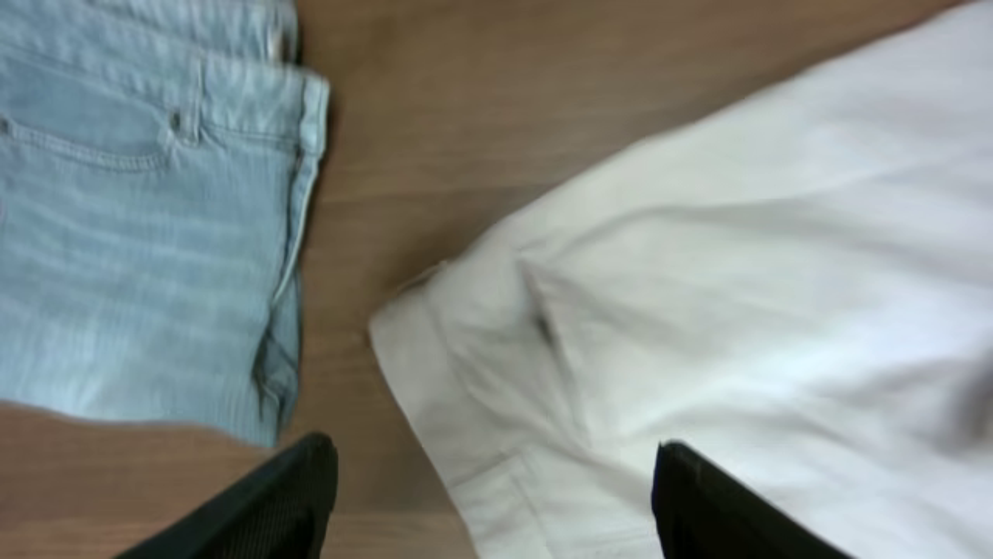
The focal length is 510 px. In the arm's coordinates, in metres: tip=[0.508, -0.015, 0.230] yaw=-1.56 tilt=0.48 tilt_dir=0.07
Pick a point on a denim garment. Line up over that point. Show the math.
Denim garment: pixel (163, 117)
Spot straight below the gripper: (507, 340)
Gap right in the image ≈ -0.203 m
Gap up in the image ≈ 0.132 m
Image right, in the arm's axes = (cos(yaw), sin(yaw)) = (cos(-1.56), sin(-1.56)) = (0.011, -1.000)
Image up, in the arm's axes = (-sin(yaw), cos(yaw)) = (1.000, 0.011)
Move = gap right × image right + gap up × image up = -0.203 × (0.011, -1.000) + 0.132 × (1.000, 0.011) = (0.130, 0.204) m
Target = tip + move = (0.508, -0.015) + (0.130, 0.204) = (0.638, 0.189) m
Length of the move = √(0.130² + 0.204²) = 0.242 m
Already lined up (within 0.02 m)? 0.242 ≥ 0.02, so no
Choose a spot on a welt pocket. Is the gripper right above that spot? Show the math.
Welt pocket: pixel (90, 154)
Spot straight below the gripper: (507, 340)
Gap right in the image ≈ -0.254 m
Gap up in the image ≈ 0.113 m
Image right, in the arm's axes = (cos(yaw), sin(yaw)) = (cos(-1.56), sin(-1.56)) = (0.011, -1.000)
Image up, in the arm's axes = (-sin(yaw), cos(yaw)) = (1.000, 0.011)
Move = gap right × image right + gap up × image up = -0.254 × (0.011, -1.000) + 0.113 × (1.000, 0.011) = (0.110, 0.255) m
Target = tip + move = (0.508, -0.015) + (0.110, 0.255) = (0.618, 0.240) m
Length of the move = √(0.110² + 0.255²) = 0.278 m
Lined up (within 0.02 m)? 0.278 ≥ 0.02, so no
